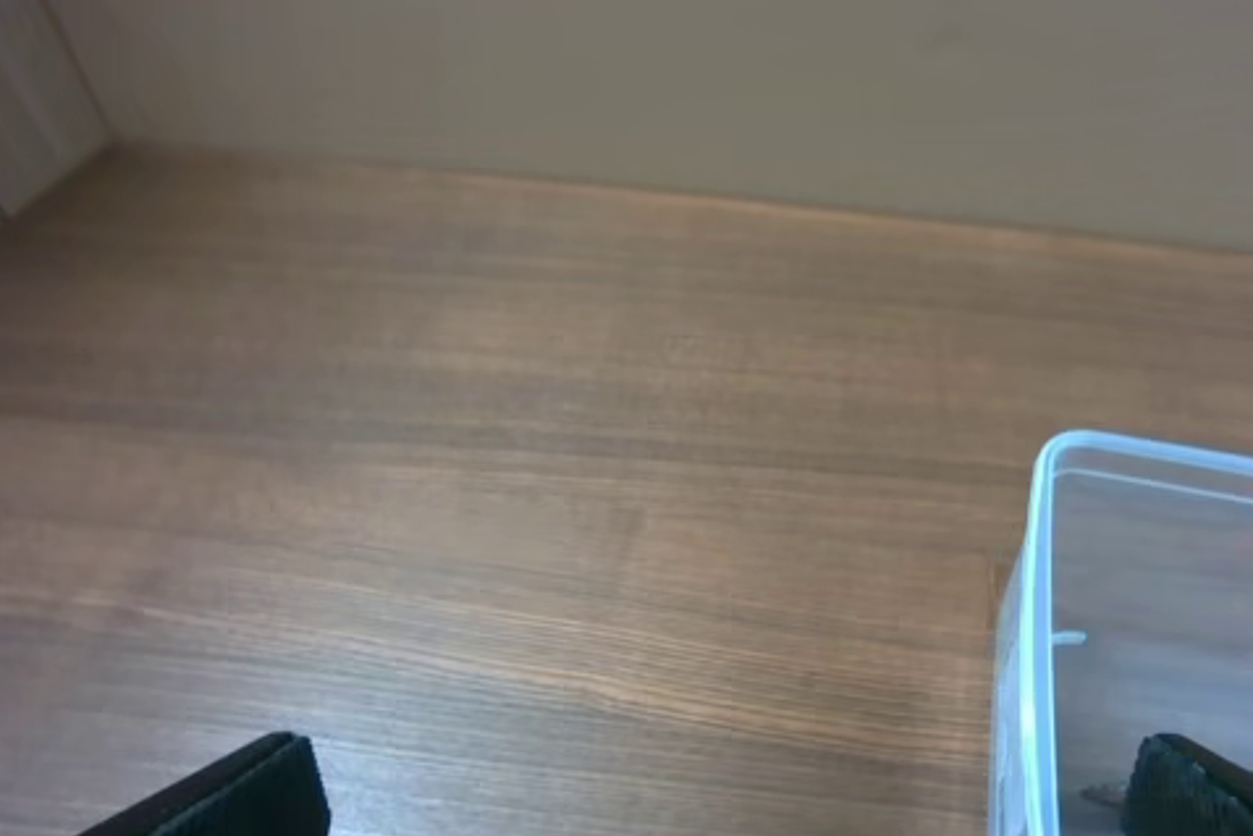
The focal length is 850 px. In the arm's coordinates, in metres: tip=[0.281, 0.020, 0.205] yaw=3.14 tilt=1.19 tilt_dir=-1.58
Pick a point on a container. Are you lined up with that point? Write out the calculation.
Container: at (1241, 585)
Going straight down, the gripper lands: below the picture
Error right in the picture: about 0.207 m
Error up in the picture: about 0.155 m
Picture right, in the arm's axes = (cos(yaw), sin(yaw)) = (cos(3.14), sin(3.14)) = (-1.000, 0.002)
Picture up, in the arm's axes = (-sin(yaw), cos(yaw)) = (-0.002, -1.000)
Move = error right * picture right + error up * picture up = 0.207 * (-1.000, 0.002) + 0.155 * (-0.002, -1.000) = (-0.207, -0.155) m
Target = tip + move = (0.281, 0.020) + (-0.207, -0.155) = (0.074, -0.135) m
Distance to move = sqrt((-0.207)^2 + (-0.155)^2) = 0.259 m
Lined up (within 0.02 m)? 0.259 >= 0.02, so no
